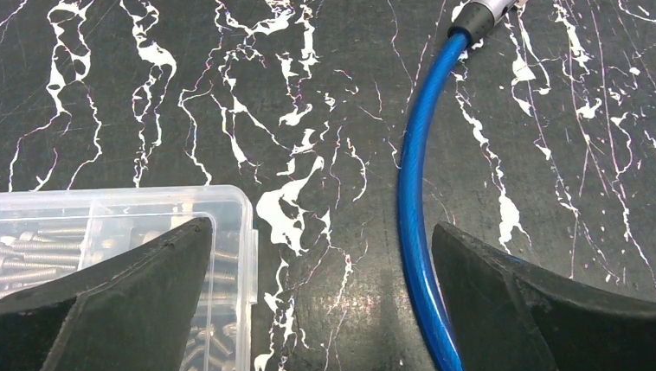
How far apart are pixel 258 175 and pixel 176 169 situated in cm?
4.6

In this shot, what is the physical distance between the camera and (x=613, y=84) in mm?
251

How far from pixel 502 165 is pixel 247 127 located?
0.503 feet

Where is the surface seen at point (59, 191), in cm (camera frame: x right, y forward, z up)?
(-11.6, 15.9, -0.3)

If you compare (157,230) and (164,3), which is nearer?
(157,230)

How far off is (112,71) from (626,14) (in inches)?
14.53

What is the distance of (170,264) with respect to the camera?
0.363 ft

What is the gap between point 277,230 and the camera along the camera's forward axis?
7.86 inches

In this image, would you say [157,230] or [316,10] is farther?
[316,10]

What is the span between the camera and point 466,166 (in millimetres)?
220

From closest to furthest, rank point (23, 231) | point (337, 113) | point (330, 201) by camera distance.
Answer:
1. point (23, 231)
2. point (330, 201)
3. point (337, 113)

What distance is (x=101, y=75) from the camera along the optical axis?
9.26 inches

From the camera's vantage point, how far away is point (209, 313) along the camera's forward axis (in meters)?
0.163

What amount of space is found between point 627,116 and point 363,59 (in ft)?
0.577

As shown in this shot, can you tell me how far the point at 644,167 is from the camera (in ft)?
0.740

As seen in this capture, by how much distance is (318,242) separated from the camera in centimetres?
19.8

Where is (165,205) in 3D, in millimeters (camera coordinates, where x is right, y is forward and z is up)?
(-70, 160, -9)
